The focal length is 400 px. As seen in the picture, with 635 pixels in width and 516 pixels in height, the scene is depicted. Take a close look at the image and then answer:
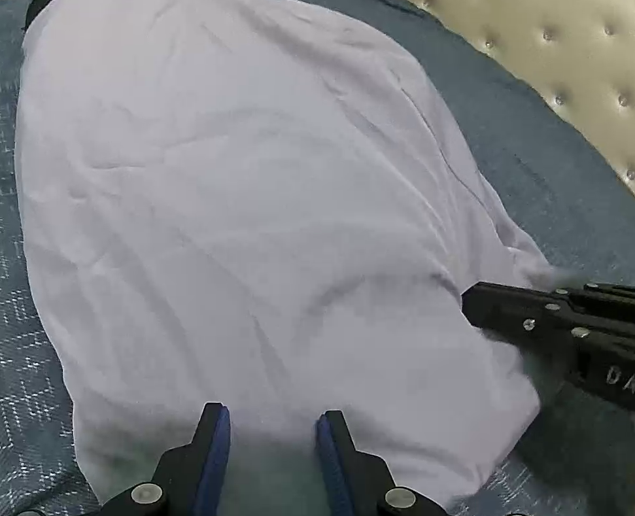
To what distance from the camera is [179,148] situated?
0.158 m

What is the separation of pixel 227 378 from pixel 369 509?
0.210 feet

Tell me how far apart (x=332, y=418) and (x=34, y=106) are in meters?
0.191

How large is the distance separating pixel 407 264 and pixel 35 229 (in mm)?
151

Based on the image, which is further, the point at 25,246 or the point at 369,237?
the point at 369,237

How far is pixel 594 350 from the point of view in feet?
0.420

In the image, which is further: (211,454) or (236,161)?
(236,161)

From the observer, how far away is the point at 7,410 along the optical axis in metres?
0.097

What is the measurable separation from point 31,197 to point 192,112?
0.263ft

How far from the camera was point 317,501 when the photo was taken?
0.109 m

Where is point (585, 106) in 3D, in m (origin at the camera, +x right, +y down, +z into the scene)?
(0.528, -0.311, 0.619)

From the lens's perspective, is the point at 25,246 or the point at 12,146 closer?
the point at 25,246

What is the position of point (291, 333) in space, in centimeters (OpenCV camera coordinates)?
(-0.9, 2.5, 13.4)

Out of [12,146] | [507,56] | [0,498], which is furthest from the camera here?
[507,56]

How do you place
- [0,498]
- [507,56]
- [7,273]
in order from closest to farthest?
1. [0,498]
2. [7,273]
3. [507,56]

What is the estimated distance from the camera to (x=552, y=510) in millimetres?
138

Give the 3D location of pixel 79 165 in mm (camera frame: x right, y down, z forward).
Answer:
(-95, -41, 140)

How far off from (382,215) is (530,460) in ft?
0.442

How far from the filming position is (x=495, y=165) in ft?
1.238

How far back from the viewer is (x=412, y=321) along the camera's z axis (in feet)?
0.520

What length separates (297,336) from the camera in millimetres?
134

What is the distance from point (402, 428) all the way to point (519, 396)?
7.2 centimetres

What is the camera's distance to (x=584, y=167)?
0.514 metres
